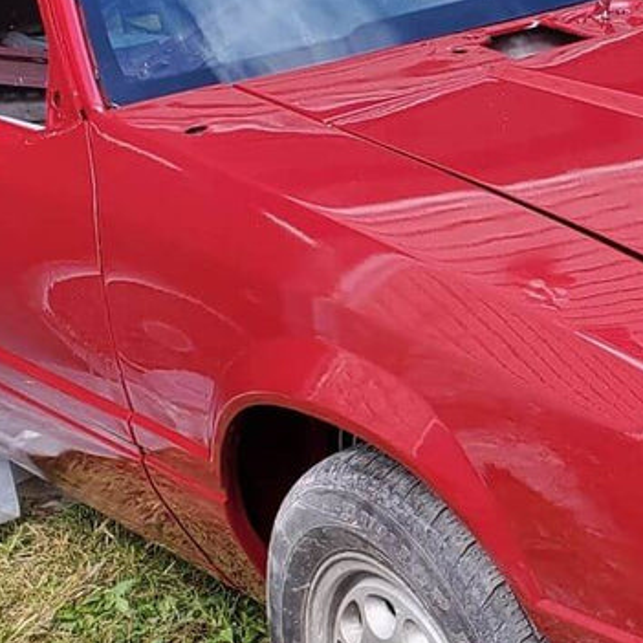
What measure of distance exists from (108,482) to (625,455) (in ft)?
4.39

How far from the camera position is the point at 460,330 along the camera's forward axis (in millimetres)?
2235

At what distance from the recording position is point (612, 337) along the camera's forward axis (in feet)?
6.87

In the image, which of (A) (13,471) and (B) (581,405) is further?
(A) (13,471)

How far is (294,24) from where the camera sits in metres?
3.01

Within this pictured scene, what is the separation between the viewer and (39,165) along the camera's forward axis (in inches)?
118

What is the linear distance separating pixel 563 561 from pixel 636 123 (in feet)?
2.13

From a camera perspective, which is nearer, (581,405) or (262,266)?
(581,405)

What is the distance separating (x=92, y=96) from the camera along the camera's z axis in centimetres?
291

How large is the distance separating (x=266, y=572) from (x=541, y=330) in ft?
2.64

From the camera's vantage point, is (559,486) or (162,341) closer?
(559,486)

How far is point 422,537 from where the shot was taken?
92.8 inches

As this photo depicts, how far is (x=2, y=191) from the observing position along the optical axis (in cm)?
309

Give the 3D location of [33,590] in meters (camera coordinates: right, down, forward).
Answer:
(-0.57, 0.54, 3.90)

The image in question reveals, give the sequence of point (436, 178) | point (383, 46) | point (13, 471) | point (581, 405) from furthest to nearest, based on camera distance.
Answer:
point (13, 471) → point (383, 46) → point (436, 178) → point (581, 405)

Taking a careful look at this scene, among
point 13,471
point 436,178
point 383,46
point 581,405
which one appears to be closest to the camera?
point 581,405

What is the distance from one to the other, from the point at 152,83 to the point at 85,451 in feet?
2.11

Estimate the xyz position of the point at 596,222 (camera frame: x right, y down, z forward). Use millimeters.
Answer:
(315, -113, 2278)

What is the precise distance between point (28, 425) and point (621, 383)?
5.08 feet

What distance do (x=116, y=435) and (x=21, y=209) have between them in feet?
1.25

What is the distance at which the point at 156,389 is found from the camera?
2838 millimetres

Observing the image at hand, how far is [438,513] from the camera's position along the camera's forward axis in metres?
2.36

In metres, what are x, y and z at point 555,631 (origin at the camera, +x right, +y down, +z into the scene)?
(0.26, 0.35, 2.20)
